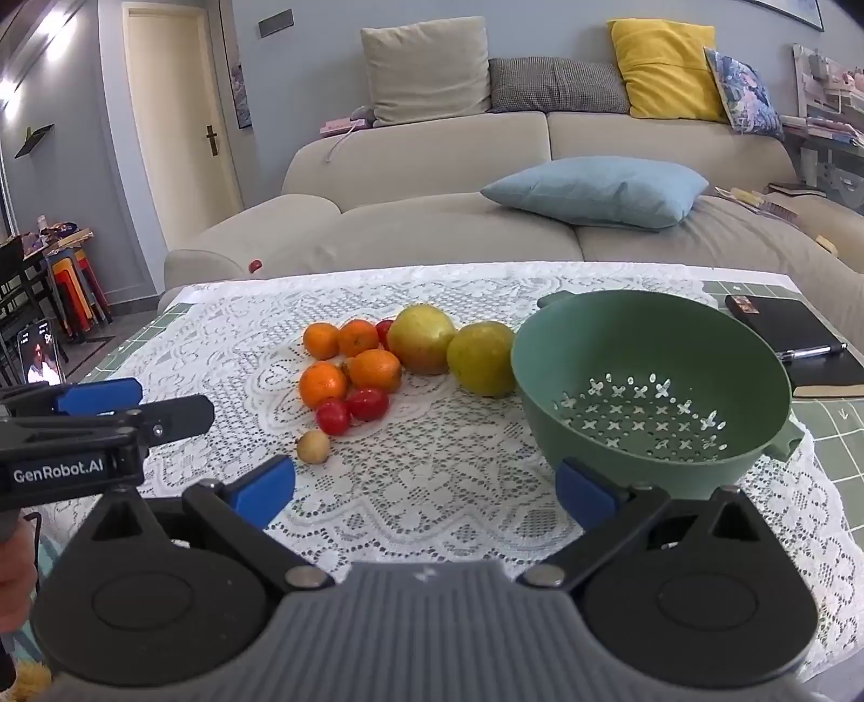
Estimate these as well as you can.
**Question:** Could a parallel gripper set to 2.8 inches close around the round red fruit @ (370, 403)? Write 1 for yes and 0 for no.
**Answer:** 1

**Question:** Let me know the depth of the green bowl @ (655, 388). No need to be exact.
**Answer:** 12 inches

